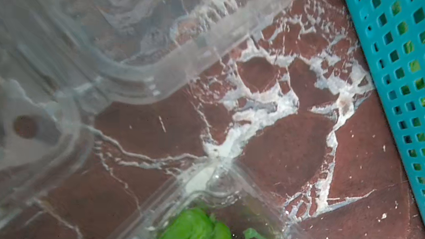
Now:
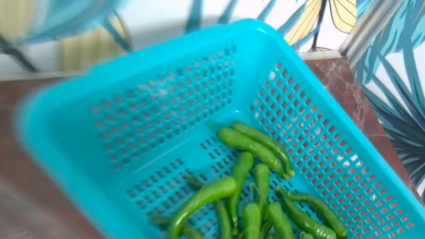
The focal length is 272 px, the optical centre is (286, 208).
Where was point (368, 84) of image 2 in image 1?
out of view
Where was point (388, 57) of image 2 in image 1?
out of view
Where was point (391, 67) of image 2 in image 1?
out of view
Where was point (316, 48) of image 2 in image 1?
out of view
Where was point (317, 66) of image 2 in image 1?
out of view
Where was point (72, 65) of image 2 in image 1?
out of view
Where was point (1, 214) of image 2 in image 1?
out of view
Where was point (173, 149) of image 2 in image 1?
out of view
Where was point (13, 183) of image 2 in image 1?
out of view
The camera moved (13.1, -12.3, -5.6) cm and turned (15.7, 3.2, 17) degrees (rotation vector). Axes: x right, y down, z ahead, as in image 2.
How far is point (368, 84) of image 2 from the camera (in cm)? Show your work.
Match in image 1: out of view, so can't triangulate
Depth by eye ≈ 60.2 cm
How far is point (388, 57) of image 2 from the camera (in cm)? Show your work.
Match in image 1: out of view, so can't triangulate
Depth by eye ≈ 54.7 cm
